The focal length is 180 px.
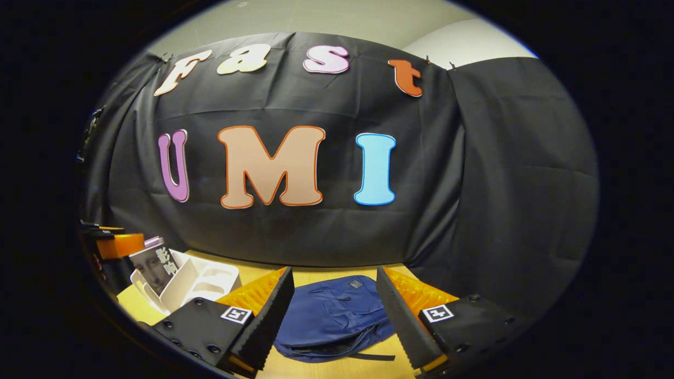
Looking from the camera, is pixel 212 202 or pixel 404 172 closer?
pixel 212 202

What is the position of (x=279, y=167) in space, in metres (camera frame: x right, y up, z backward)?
(-0.189, 0.081, -0.551)

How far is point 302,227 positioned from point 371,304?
383mm

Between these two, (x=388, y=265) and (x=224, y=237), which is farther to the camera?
(x=388, y=265)

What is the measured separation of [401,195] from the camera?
67.4 cm

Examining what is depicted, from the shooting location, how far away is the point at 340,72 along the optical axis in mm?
568

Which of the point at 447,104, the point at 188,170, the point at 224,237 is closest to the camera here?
the point at 188,170

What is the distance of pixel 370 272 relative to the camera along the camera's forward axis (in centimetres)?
68.1

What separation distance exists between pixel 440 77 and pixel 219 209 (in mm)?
1336

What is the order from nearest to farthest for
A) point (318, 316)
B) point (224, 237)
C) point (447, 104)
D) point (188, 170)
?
point (318, 316), point (188, 170), point (224, 237), point (447, 104)

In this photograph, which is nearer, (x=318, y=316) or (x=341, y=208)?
(x=318, y=316)

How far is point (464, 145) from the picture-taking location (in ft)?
2.32

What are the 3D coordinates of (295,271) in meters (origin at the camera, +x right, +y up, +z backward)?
(-0.172, -0.383, -0.645)

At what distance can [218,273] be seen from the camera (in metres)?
0.32

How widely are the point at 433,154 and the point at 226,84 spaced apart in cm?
93.2

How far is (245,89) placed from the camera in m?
0.49

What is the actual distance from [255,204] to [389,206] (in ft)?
1.64

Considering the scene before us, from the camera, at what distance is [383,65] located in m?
0.60

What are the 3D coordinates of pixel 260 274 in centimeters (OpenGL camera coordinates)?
(-30.1, -37.5, -56.9)

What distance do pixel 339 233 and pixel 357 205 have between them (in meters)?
0.14

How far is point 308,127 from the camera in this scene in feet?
1.82

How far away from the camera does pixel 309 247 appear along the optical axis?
639 mm

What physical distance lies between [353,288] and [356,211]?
311 mm
